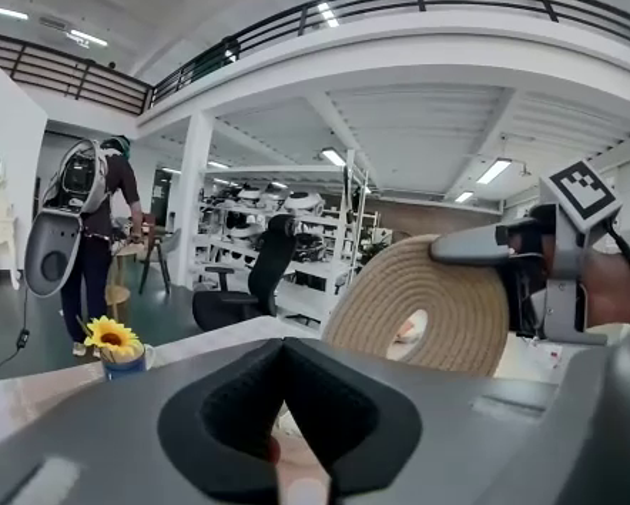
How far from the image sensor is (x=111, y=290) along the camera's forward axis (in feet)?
4.395

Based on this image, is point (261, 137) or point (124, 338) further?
point (261, 137)

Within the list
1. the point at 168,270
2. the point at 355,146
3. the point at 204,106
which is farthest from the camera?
the point at 355,146

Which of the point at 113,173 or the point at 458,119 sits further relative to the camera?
the point at 458,119

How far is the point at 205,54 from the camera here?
7.568ft

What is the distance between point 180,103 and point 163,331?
3.059 meters

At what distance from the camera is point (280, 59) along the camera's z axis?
5.064 feet

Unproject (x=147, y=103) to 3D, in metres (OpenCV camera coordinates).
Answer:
(-3.438, -3.109, 3.040)

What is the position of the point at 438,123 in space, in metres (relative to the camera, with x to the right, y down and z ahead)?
(1.653, -1.620, 2.363)

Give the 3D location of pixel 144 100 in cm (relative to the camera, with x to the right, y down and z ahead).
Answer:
(-348.0, -315.4, 297.5)

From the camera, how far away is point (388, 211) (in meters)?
5.634

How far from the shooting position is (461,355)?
0.177 m

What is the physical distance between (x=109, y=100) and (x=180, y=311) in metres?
4.279

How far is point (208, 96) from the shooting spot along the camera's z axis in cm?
204.4

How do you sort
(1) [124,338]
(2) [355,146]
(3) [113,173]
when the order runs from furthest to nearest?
(2) [355,146]
(3) [113,173]
(1) [124,338]

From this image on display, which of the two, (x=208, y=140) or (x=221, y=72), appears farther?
(x=208, y=140)

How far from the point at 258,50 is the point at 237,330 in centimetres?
327.6

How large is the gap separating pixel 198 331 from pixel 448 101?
3435 millimetres

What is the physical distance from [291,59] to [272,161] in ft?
11.465

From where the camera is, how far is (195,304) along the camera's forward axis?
1347 millimetres

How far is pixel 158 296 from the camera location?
6.837ft

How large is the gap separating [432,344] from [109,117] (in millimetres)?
5173

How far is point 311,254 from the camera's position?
6.590ft
